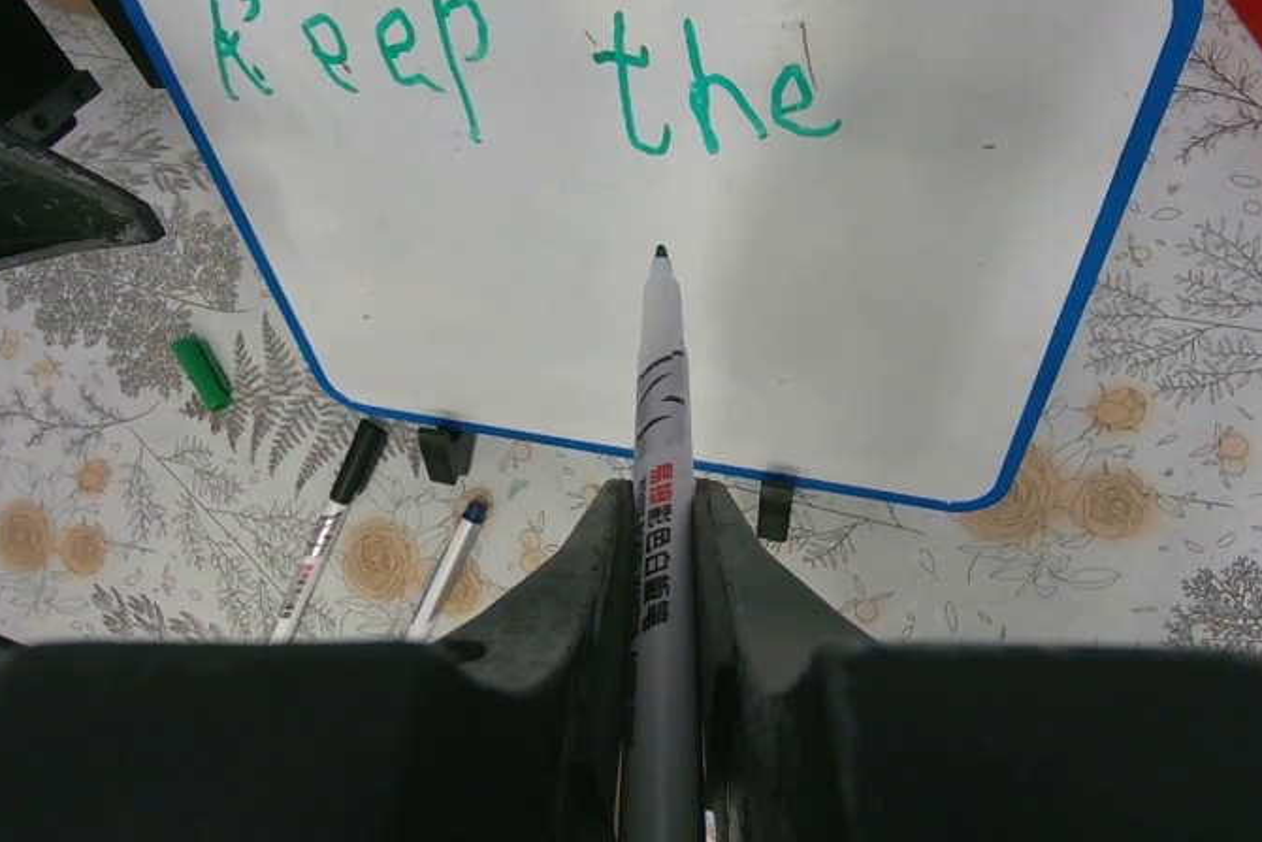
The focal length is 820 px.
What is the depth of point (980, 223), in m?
0.230
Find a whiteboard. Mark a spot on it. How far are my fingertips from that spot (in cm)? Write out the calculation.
Where the fingertips would meet: pixel (664, 500), depth ≈ 14.9 cm
Whiteboard: pixel (464, 155), depth ≈ 26.0 cm
Forward = object depth − fingertip depth = 26.0 − 14.9 = 11.1 cm
Right of the fingertips ≈ -6.5 cm
Down from the fingertips ≈ -9.6 cm
Total distance = √(forward² + right² + down²) = √(11.1² + (-6.5)² + (-9.6)²) = 16.1 cm
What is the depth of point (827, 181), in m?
0.234
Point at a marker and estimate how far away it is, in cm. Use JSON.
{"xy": [370, 437], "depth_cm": 39.1}
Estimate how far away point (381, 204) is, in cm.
28.4
